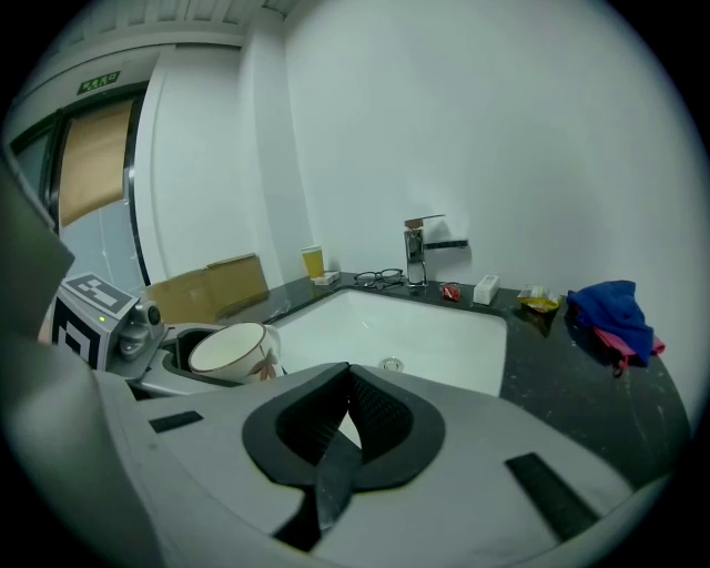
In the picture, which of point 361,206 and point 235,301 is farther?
point 235,301

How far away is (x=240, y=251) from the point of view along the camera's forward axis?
2.791ft

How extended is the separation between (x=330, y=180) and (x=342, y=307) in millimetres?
485

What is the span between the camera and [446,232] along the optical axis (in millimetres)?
380

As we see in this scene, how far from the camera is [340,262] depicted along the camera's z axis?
697mm

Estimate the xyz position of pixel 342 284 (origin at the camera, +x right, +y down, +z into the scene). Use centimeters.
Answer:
(-2.7, 0.0, 55.1)

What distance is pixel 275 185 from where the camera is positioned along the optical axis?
0.626m

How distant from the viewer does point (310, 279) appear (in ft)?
2.304

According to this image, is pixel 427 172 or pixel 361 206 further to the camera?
pixel 361 206

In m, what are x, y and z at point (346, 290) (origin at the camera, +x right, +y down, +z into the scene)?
(-0.012, 0.018, 0.533)

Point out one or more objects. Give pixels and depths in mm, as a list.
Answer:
- cup [230,350]: 127 mm

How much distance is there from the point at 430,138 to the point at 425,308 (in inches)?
16.47

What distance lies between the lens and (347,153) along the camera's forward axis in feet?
1.602

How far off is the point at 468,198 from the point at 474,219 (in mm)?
50

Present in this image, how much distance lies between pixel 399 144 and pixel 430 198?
0.577ft

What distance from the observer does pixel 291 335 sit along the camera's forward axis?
39.5 centimetres

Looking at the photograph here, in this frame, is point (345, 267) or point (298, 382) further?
point (345, 267)

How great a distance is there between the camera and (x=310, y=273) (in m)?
0.648
